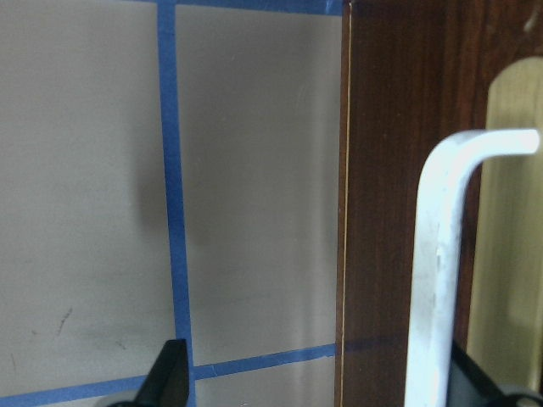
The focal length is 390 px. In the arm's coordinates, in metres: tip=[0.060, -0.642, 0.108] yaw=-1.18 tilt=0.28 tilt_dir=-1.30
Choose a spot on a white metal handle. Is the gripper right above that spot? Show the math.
White metal handle: pixel (453, 160)
Going straight down, the gripper lands at: (247, 267)
Offset right in the image ≈ 0.033 m
Offset up in the image ≈ 0.075 m
Image right, in the arm's axes = (cos(yaw), sin(yaw)) = (cos(-1.18), sin(-1.18)) = (0.381, -0.925)
Image up, in the arm's axes = (-sin(yaw), cos(yaw)) = (0.925, 0.381)
Move = offset right · image right + offset up · image up = 0.033 · (0.381, -0.925) + 0.075 · (0.925, 0.381) = (0.082, -0.002) m
Target = tip + move = (0.060, -0.642) + (0.082, -0.002) = (0.142, -0.644) m
Length of the move = √(0.082² + (-0.002)²) = 0.082 m
Lined up (within 0.02 m)? 0.082 ≥ 0.02, so no
